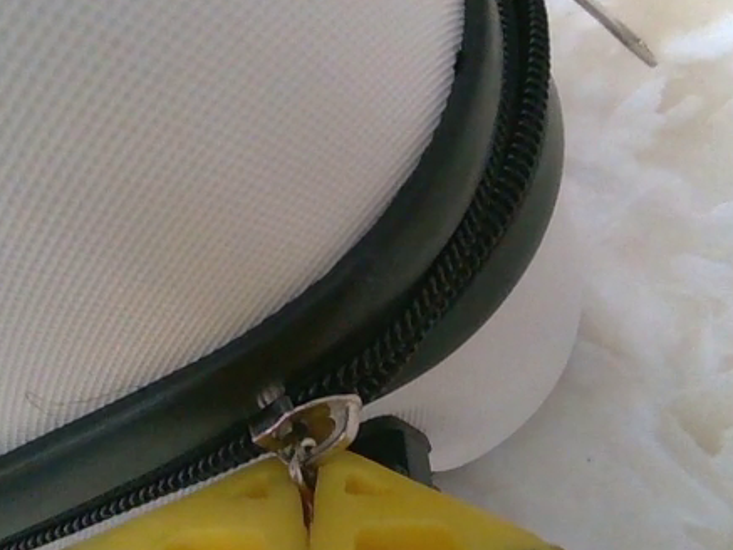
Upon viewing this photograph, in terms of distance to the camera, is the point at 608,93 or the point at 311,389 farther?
the point at 608,93

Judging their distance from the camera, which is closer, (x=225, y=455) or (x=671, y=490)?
(x=225, y=455)

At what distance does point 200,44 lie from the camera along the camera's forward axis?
6.3 centimetres

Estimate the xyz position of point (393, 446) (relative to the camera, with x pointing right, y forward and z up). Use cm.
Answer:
(0.4, 11.0, -2.8)

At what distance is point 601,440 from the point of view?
171mm

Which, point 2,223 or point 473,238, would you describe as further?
point 473,238

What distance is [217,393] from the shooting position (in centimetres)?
8.0

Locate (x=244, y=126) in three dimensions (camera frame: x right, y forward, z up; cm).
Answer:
(-1.3, 6.9, 1.6)

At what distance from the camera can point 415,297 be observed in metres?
0.09

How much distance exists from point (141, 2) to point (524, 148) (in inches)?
2.11

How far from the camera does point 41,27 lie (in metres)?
0.06

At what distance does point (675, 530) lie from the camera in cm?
15.6

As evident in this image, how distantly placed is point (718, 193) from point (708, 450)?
70mm

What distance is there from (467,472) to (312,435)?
0.10 m

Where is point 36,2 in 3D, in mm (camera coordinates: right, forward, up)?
(-29, 54, 24)

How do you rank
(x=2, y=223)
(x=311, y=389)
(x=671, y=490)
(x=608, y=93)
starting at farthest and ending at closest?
(x=608, y=93) → (x=671, y=490) → (x=311, y=389) → (x=2, y=223)

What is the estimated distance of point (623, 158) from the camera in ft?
0.67

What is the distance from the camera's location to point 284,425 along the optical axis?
0.276 ft

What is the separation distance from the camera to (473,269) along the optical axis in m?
0.09

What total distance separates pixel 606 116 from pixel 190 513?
0.614 feet

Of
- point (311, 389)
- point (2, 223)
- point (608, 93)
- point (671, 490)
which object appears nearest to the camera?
point (2, 223)
